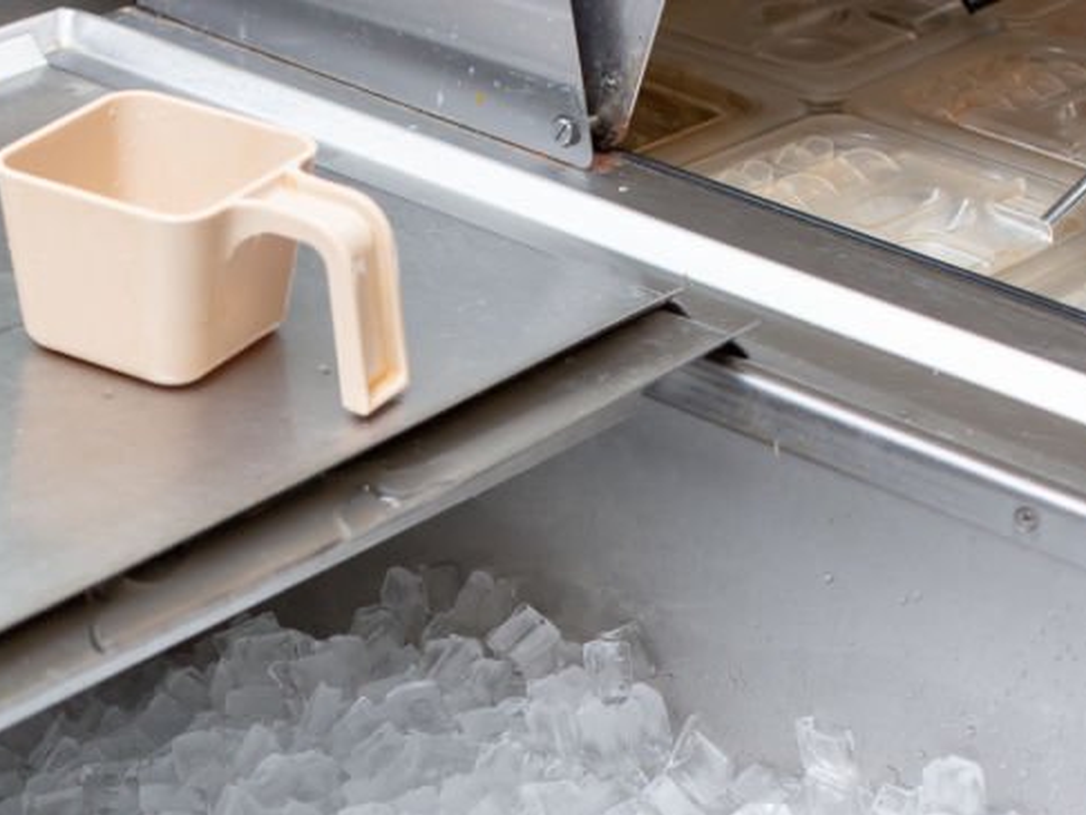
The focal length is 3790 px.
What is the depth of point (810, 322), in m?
1.339
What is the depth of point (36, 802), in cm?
138.7
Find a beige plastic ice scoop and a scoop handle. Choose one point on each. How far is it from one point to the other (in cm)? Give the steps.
Beige plastic ice scoop: at (193, 246), depth: about 124.8 cm
Scoop handle: at (349, 277), depth: about 123.3 cm
Gap across the image: about 5.3 cm
Depth gap = 124.8 - 123.3 = 1.5 cm
Straight-line distance = sqrt(gap across the image^2 + depth gap^2) = sqrt(5.3^2 + 1.5^2) = 5.5 cm
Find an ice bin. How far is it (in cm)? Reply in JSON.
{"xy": [848, 630], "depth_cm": 134.0}
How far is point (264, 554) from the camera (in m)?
1.221
